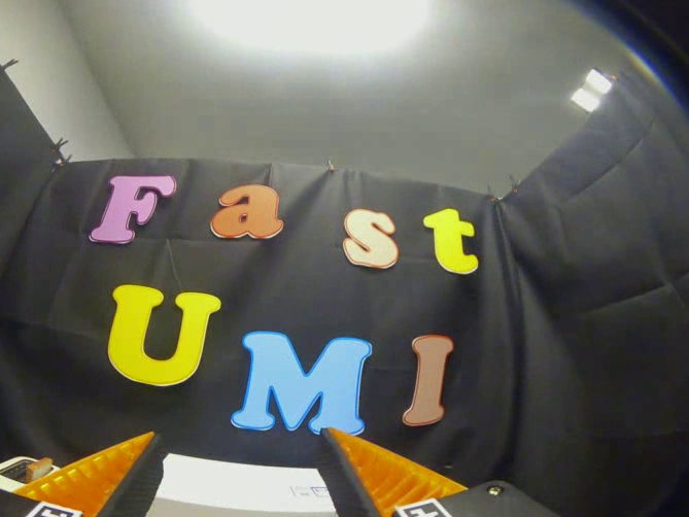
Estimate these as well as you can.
Prompt: Nearer to camera: the white toaster at pixel column 16, row 473, or the point at column 241, row 133? Answer in a sentence.
Response: In the comparison between the white toaster at pixel column 16, row 473 and the point at column 241, row 133, the closer to the camera is the white toaster at pixel column 16, row 473.

Prompt: Which is the closer of the two, the point at column 360, row 203 or the point at column 122, row 282? Answer in a sentence.
Response: Comparing how far the point at column 360, row 203 and the point at column 122, row 282 are from the camera, the nearer is the point at column 122, row 282.

Prompt: How much distance separates the camera from the point at column 128, row 316? Answer in a sentence.
Response: The point at column 128, row 316 lies at roughly 0.75 m from the camera.

Prompt: If you measured from the camera, how much farther would the point at column 103, row 113 be than the point at column 105, row 64? Answer in a sentence.
Response: The range offset of the point at column 103, row 113 beyond the point at column 105, row 64 is 0.27 m.

